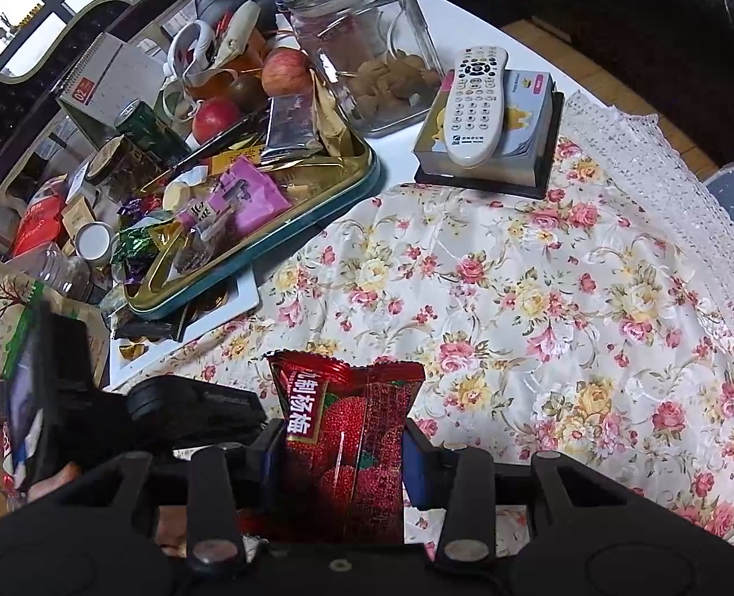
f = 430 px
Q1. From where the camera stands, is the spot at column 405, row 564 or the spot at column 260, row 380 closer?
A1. The closer one is the spot at column 405, row 564.

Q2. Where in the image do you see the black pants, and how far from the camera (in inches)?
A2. I can't see the black pants here.

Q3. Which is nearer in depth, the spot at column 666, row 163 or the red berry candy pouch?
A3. Should be the red berry candy pouch.

